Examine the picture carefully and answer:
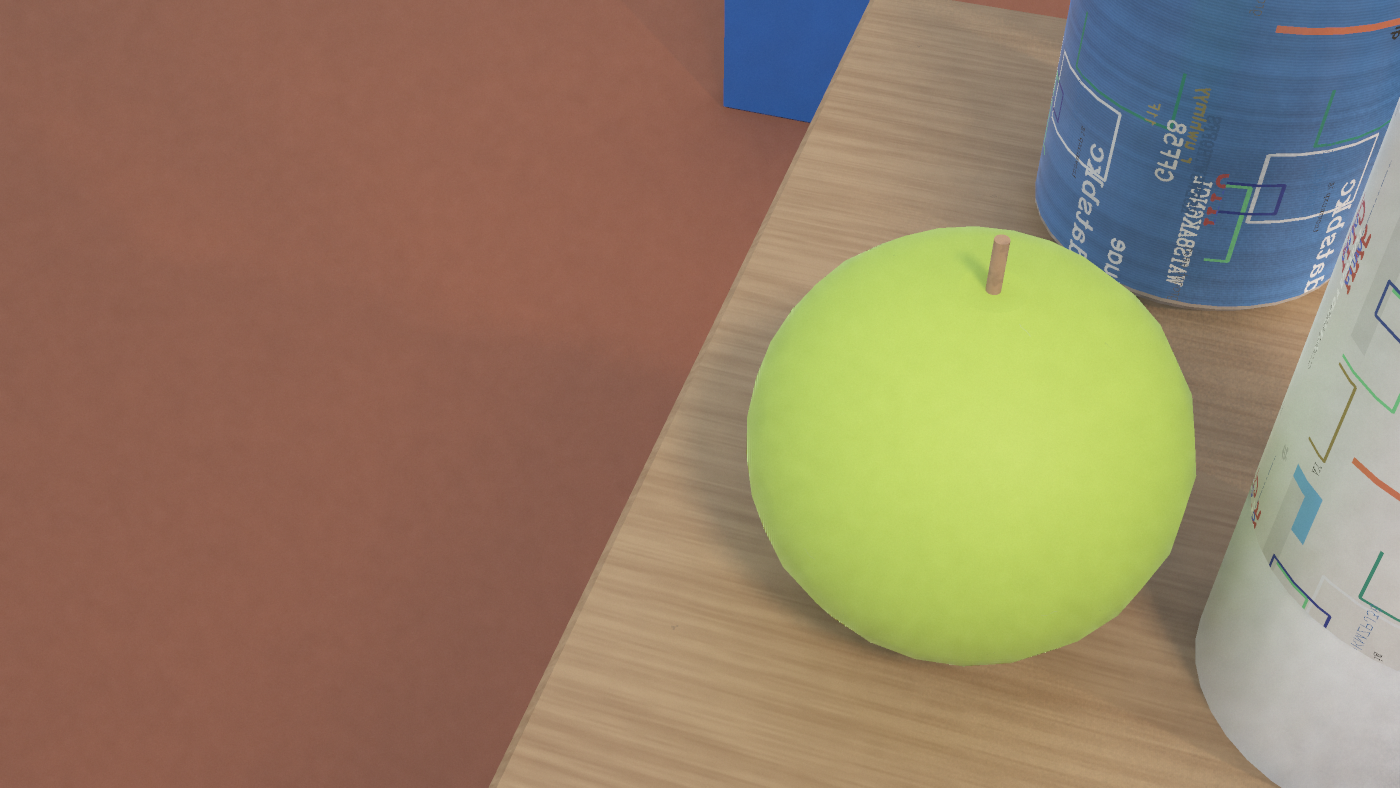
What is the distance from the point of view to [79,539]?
4.281 feet

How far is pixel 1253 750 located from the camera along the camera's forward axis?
10.08 inches

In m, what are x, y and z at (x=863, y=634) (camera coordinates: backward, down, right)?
(-0.253, 0.040, 0.027)

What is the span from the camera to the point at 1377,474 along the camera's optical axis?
0.683 feet

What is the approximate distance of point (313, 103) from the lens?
178.1cm

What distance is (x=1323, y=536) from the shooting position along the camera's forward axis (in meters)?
0.22

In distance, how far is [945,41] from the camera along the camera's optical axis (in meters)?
0.42

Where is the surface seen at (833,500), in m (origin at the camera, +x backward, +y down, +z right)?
(-0.236, 0.017, 0.021)

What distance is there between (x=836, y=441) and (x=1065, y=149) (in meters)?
0.14

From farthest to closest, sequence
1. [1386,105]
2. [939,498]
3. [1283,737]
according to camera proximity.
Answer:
[1386,105]
[1283,737]
[939,498]

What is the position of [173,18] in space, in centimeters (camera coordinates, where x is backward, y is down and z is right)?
(-191.7, -47.8, -67.0)

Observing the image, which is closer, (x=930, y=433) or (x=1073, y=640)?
(x=930, y=433)

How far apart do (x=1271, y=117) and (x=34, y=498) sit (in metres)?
1.26

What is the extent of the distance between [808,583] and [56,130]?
1707 millimetres

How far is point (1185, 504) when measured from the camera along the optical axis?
24.6 centimetres

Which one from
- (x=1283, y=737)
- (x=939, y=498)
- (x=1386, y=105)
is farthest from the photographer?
(x=1386, y=105)

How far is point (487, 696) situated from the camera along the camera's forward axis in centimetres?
119.0

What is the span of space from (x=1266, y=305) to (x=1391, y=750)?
12.7 cm

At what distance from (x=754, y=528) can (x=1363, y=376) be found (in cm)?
12.4

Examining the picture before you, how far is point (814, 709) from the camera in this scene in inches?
10.47

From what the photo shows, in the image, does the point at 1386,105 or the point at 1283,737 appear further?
the point at 1386,105

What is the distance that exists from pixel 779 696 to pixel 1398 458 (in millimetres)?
112

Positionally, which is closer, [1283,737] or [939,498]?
[939,498]
